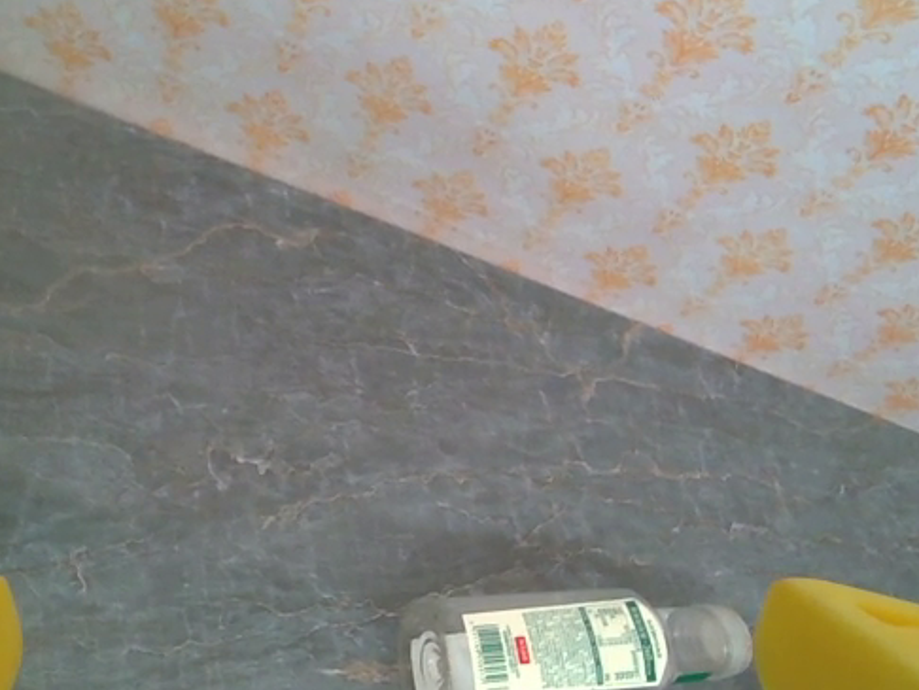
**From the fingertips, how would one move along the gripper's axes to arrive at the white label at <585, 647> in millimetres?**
right by 99 millimeters, down by 225 millimeters and forward by 194 millimeters

